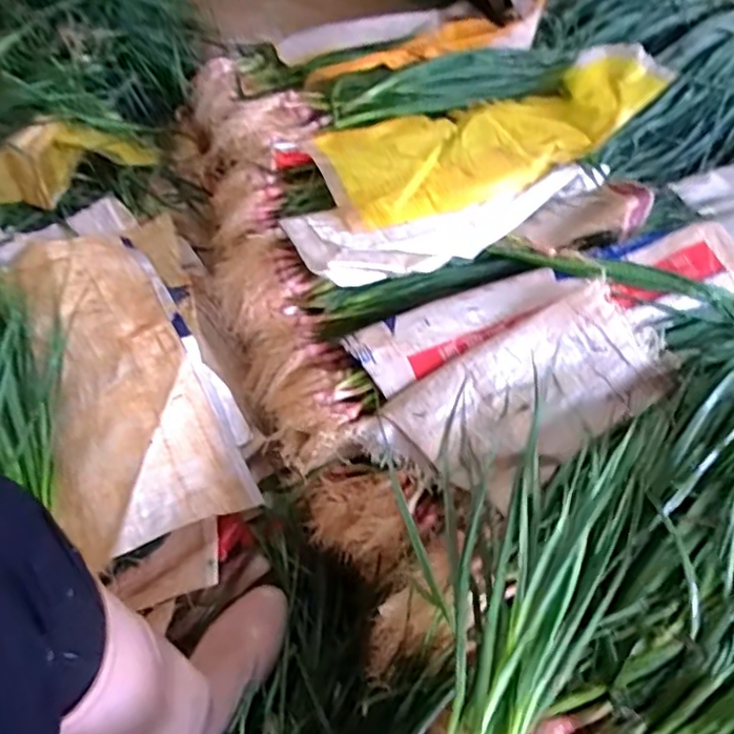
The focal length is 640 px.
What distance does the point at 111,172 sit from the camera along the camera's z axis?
126.5cm

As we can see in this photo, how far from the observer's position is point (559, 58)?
1134 millimetres

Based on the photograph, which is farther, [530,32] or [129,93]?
[129,93]

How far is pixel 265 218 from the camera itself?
3.325 ft

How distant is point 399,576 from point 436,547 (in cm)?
5.8

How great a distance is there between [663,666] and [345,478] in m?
0.37

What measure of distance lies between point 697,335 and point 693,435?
0.789ft

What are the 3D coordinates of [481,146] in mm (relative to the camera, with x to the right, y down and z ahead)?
(169, -327, 946)

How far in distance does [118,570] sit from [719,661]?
0.64 m

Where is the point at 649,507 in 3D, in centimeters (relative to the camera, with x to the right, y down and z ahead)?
(26.0, 12.9, 58.8)

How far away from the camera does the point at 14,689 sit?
1.165ft

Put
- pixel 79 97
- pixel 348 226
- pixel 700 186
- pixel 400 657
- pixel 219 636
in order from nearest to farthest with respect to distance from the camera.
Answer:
pixel 400 657, pixel 219 636, pixel 348 226, pixel 700 186, pixel 79 97

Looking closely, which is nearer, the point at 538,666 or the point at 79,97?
the point at 538,666

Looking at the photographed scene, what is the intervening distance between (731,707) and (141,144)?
1324 millimetres

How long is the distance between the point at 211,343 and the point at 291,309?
16.0cm

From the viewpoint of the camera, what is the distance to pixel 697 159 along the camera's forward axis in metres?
1.19

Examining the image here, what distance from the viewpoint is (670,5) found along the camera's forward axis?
1.17 metres

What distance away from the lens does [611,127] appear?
94.4cm

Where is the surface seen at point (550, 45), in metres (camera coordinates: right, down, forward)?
(0.342, -0.598, 1.189)

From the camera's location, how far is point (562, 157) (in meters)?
0.95

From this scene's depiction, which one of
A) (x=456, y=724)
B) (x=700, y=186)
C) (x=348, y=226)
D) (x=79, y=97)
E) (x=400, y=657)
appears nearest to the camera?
(x=456, y=724)

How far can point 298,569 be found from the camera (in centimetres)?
78.5

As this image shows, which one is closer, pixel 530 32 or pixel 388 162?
pixel 388 162
